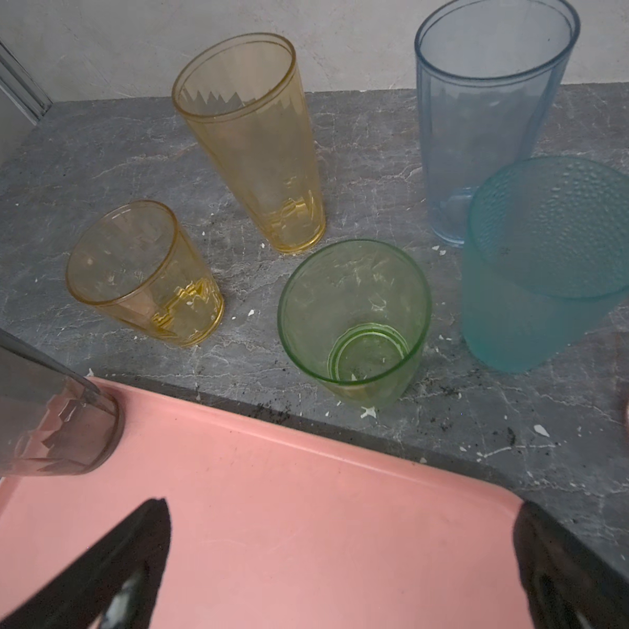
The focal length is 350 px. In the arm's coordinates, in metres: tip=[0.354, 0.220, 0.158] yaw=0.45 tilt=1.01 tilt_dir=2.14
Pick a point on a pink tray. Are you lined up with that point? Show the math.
Pink tray: pixel (326, 533)
Where the gripper would land if lowered vertically: (381, 525)
Gap right in the image ≈ -0.034 m
Gap up in the image ≈ -0.004 m
Image right, in the arm's axes = (cos(yaw), sin(yaw)) = (cos(0.45), sin(0.45)) = (0.900, 0.435)
Image up, in the arm's axes = (-sin(yaw), cos(yaw)) = (-0.435, 0.900)
Move = gap right * image right + gap up * image up = -0.034 * (0.900, 0.435) + (-0.004) * (-0.435, 0.900) = (-0.029, -0.018) m
Target = tip + move = (0.354, 0.220) + (-0.029, -0.018) = (0.325, 0.202) m
Distance to move = sqrt((-0.029)^2 + (-0.018)^2) = 0.034 m
Lined up (within 0.02 m)? 0.034 >= 0.02, so no
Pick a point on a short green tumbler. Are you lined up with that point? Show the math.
Short green tumbler: pixel (360, 322)
Where the gripper would land if lowered vertically: (381, 525)
Gap right in the image ≈ -0.007 m
Gap up in the image ≈ 0.129 m
Image right, in the arm's axes = (cos(yaw), sin(yaw)) = (cos(0.45), sin(0.45)) = (0.900, 0.435)
Image up, in the arm's axes = (-sin(yaw), cos(yaw)) = (-0.435, 0.900)
Move = gap right * image right + gap up * image up = -0.007 * (0.900, 0.435) + 0.129 * (-0.435, 0.900) = (-0.062, 0.113) m
Target = tip + move = (0.354, 0.220) + (-0.062, 0.113) = (0.292, 0.333) m
Distance to move = sqrt((-0.062)^2 + 0.113^2) = 0.129 m
Lined up (within 0.02 m)? 0.129 >= 0.02, so no
